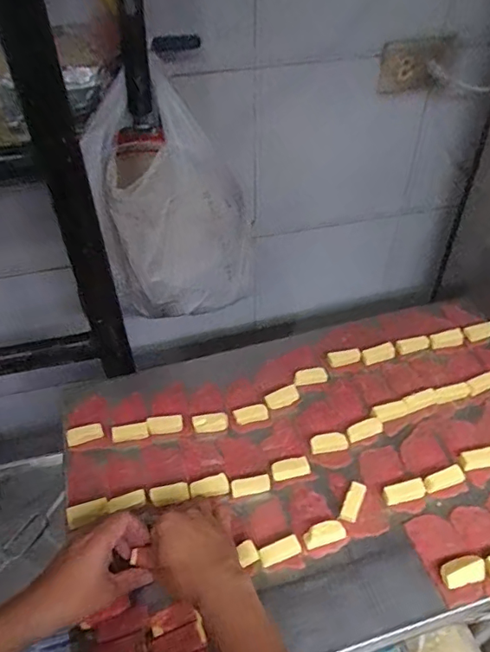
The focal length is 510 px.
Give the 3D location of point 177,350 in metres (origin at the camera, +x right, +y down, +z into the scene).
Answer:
(-0.153, 0.056, 1.156)

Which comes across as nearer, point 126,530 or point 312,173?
point 126,530

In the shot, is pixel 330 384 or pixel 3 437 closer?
pixel 330 384

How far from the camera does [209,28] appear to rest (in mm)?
647

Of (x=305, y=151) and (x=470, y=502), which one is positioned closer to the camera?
(x=470, y=502)

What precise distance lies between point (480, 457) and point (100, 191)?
2.089 feet

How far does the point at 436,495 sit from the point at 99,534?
397 mm

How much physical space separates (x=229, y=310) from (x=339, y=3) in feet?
1.936

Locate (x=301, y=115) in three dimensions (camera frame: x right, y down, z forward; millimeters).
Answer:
(99, -369, 885)

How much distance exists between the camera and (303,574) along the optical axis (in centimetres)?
56.5

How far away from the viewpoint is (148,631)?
510 mm

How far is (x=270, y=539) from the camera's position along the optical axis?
1.935ft

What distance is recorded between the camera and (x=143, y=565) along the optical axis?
570 millimetres

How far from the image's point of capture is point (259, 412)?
0.708m

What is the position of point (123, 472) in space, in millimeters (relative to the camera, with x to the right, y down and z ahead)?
(-162, 195, 673)

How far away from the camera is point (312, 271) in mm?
1109

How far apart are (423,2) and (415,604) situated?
0.913 metres

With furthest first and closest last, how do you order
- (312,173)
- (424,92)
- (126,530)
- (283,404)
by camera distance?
(312,173) > (424,92) > (283,404) > (126,530)

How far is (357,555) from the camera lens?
576 mm

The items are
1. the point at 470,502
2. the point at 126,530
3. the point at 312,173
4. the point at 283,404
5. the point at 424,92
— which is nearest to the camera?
the point at 126,530

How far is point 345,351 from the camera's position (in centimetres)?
77.4

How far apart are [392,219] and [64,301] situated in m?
0.687

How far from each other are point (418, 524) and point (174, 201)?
53.3 cm
